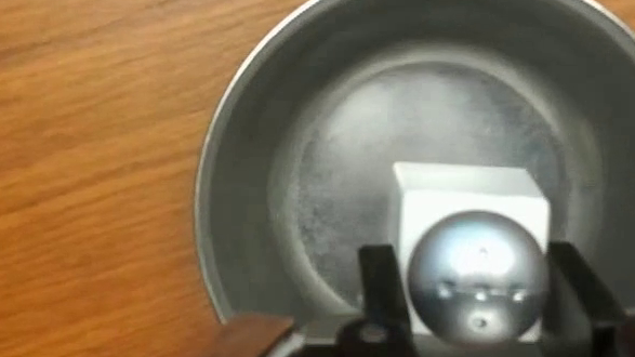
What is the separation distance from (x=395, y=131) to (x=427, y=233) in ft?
0.235

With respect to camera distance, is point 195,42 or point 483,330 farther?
point 195,42

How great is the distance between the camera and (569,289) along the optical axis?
14.8 cm

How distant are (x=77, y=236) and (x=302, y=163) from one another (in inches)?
2.92

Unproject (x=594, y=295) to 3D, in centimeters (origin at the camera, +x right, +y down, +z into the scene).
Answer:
(5.0, 2.1, 14.1)

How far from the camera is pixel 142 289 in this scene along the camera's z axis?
24.8cm

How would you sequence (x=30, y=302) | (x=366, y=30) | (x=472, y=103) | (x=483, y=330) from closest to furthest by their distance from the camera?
(x=483, y=330), (x=366, y=30), (x=472, y=103), (x=30, y=302)

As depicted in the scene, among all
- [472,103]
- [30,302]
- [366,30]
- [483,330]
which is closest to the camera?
[483,330]

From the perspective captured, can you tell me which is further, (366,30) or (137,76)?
(137,76)

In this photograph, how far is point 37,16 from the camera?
0.800 ft

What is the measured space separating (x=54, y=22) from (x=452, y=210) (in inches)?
5.58

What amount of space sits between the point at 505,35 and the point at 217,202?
3.40 inches

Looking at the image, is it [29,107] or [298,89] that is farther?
[29,107]

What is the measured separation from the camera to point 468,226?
0.161m

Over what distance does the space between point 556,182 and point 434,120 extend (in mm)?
40

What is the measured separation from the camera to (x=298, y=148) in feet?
0.772

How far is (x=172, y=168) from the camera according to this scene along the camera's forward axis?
0.799ft

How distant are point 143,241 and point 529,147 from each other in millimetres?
120

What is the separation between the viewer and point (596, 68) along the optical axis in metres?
0.193

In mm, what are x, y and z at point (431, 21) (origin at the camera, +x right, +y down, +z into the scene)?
(30, -41, 211)

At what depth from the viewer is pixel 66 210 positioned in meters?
0.248

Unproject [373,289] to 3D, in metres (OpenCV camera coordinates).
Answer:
(0.010, 0.020, 0.145)

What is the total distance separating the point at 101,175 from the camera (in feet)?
0.807
